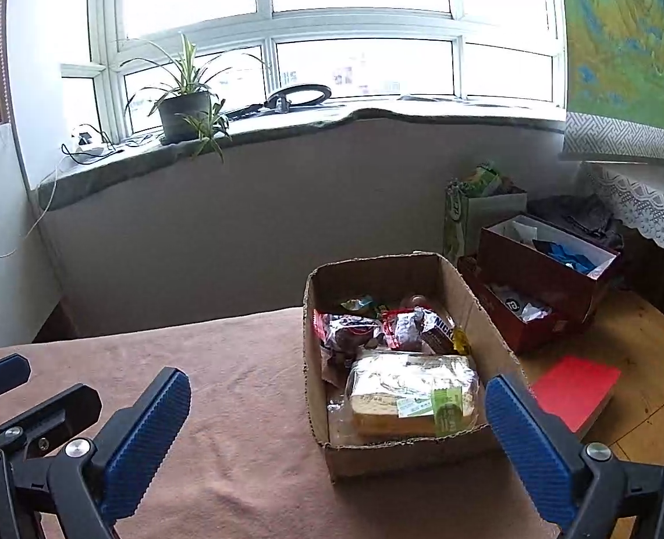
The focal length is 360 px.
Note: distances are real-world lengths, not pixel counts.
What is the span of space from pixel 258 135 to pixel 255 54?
2.748 ft

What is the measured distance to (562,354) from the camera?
2.084ft

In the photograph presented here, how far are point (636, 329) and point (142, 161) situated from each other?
1.260 meters

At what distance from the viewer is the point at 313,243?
893 millimetres

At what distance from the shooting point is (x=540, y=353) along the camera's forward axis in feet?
2.136

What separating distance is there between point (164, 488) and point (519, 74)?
209.1cm

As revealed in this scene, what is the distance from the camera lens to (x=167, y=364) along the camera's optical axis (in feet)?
1.268

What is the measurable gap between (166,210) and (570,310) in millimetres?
921

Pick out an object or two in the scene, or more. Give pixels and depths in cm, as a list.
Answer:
- bagged loaf (412, 396): 27.6 cm
- wrappers (374, 332): 34.8 cm

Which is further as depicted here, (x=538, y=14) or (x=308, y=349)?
(x=538, y=14)

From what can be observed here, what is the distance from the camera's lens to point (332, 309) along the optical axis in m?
0.451

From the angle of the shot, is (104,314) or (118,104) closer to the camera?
(104,314)

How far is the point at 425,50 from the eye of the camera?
55.32 inches

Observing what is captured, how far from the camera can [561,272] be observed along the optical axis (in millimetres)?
610

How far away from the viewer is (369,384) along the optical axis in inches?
11.45

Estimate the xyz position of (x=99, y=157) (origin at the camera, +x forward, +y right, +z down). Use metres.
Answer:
(0.896, -0.714, -0.345)

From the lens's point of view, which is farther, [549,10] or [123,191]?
[549,10]

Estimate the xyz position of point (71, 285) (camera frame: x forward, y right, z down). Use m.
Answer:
(0.804, -0.719, 0.044)
